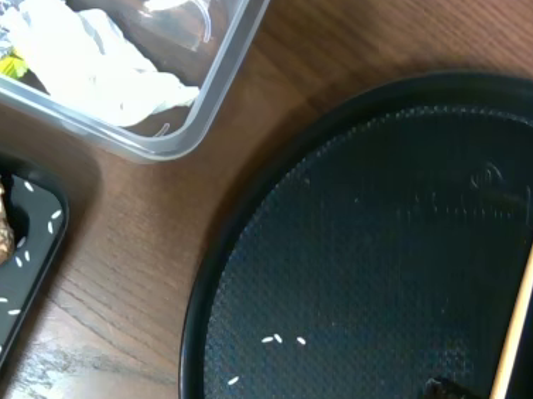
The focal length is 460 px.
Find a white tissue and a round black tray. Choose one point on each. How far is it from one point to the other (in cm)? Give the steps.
White tissue: pixel (102, 79), depth ≈ 24.5 cm
Round black tray: pixel (365, 258), depth ≈ 28.5 cm
Gap across the image ≈ 18.3 cm
Depth gap = 28.5 − 24.5 = 4.0 cm
Straight-line distance = √(gap across the image² + depth gap²) = √(18.3² + 4.0²) = 18.7 cm
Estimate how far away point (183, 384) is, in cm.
26.6
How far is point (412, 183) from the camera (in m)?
0.289
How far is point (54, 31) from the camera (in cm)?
23.3
